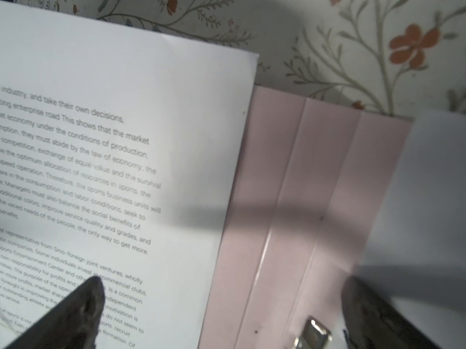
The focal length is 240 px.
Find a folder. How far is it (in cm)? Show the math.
Position in the image: (297, 186)
Edge pixels: (224, 228), (358, 258)
Span in pixels = √((358 − 224)² + (258 − 228)²) = 137 px
Real span ≈ 5.6 cm
Depth = focal length × real span ÷ span in pixels = 240 × 5.6 ÷ 137 = 9.8 cm
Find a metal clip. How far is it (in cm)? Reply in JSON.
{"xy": [309, 341], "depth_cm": 10.5}
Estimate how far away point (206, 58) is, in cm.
9.5
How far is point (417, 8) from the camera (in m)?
0.077
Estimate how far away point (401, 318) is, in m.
0.072
